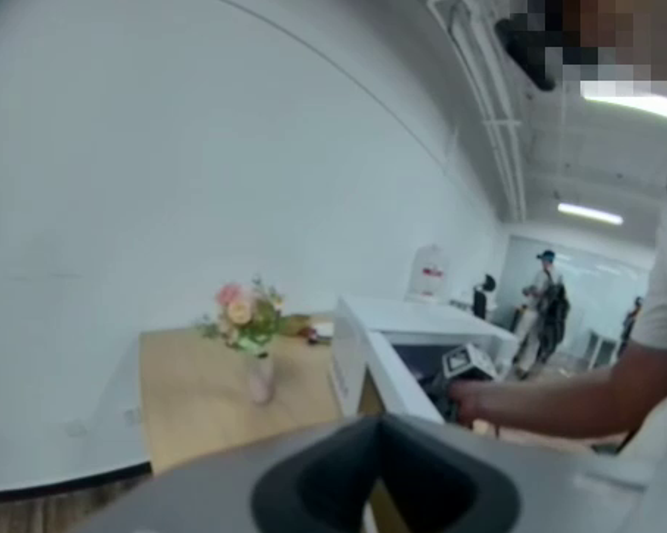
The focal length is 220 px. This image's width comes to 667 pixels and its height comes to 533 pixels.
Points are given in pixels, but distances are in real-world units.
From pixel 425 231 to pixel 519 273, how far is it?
3.578m

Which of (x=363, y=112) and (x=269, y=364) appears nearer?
(x=269, y=364)

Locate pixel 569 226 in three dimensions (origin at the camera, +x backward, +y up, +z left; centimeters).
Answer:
(-305.2, 107.3, -469.8)

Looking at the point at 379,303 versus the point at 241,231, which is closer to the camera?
the point at 379,303

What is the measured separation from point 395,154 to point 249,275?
1.269m

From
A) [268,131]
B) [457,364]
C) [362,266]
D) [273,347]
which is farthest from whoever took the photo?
[362,266]

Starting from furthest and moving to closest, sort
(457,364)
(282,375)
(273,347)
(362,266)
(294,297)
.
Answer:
(362,266) > (294,297) > (273,347) > (282,375) > (457,364)

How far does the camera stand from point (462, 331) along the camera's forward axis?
439mm

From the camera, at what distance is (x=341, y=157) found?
1.210 meters

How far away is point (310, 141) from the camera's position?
42.04 inches

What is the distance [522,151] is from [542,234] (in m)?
1.952

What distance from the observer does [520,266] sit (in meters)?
3.752

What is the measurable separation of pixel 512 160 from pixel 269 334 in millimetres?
3299

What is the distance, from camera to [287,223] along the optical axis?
3.546 ft

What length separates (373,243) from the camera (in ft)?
5.002

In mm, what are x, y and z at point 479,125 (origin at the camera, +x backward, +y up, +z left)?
(-2518, 2090, -1921)

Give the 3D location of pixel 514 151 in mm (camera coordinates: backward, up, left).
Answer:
(-1950, 1428, -1978)

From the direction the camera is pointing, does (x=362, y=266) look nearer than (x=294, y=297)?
No

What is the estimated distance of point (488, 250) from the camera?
12.532ft

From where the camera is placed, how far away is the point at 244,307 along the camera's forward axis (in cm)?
35.2

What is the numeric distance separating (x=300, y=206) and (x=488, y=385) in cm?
105.1

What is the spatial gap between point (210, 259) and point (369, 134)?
1.131m

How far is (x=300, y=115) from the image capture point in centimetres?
100.1
